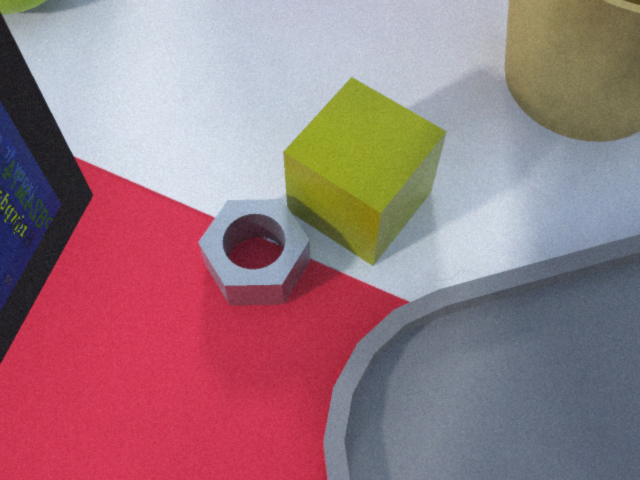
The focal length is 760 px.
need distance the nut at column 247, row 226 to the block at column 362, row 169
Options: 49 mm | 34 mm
49 mm
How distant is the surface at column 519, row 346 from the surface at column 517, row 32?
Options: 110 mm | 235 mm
110 mm
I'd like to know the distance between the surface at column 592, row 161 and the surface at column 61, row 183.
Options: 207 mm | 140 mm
207 mm
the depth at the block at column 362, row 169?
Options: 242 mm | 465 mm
242 mm
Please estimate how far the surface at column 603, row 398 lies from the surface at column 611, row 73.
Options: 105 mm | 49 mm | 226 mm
105 mm
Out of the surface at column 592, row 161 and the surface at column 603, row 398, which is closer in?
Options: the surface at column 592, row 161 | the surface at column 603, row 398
the surface at column 603, row 398
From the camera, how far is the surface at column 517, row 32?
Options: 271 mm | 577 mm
271 mm
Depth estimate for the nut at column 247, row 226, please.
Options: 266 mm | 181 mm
266 mm
